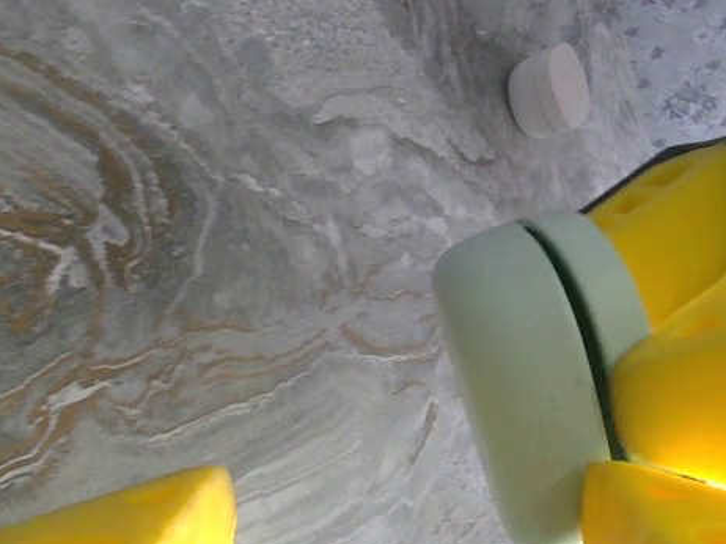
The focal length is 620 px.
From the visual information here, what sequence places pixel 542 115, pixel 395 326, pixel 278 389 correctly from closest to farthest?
pixel 278 389 < pixel 395 326 < pixel 542 115

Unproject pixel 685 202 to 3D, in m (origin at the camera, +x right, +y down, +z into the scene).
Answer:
(0.069, -0.015, 0.127)

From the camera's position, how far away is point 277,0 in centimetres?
17.6

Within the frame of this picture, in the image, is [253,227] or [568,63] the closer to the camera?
[253,227]

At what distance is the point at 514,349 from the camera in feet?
0.29

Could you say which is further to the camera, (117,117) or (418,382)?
(418,382)

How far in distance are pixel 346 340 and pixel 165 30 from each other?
92 millimetres

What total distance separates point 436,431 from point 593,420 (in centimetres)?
12.0

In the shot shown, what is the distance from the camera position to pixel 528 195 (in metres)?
0.30

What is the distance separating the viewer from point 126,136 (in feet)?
0.43

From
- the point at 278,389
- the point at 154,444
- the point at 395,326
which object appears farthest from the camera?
the point at 395,326

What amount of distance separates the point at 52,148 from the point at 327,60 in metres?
0.10

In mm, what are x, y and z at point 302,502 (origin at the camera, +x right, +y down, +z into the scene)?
(-15, 57, 154)

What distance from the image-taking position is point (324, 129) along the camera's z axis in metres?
0.18

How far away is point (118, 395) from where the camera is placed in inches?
4.77

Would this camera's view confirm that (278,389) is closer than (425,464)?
Yes

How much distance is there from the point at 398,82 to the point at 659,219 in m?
0.12

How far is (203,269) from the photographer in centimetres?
14.1

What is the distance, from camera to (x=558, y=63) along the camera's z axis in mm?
292

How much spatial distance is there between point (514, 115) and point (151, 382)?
22.9 centimetres

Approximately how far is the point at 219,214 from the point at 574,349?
9.1cm

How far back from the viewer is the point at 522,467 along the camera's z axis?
0.09 m

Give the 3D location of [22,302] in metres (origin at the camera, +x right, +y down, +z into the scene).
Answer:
(-0.059, 0.005, 0.110)
